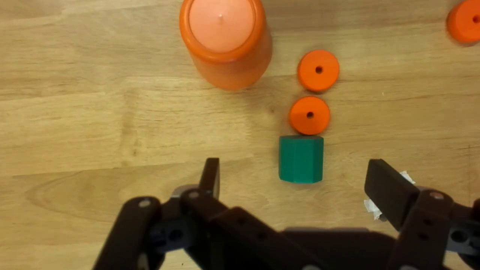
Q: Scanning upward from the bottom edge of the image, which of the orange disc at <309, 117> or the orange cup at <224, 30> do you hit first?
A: the orange disc
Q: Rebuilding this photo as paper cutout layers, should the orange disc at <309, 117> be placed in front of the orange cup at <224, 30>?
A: no
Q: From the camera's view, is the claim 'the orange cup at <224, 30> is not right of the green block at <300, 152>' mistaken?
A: no
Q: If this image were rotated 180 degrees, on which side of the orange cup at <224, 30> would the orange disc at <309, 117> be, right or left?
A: left
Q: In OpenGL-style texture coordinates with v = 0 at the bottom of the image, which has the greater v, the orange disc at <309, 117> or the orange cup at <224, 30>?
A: the orange cup
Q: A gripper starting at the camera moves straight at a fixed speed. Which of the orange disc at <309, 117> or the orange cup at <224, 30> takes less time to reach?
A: the orange cup
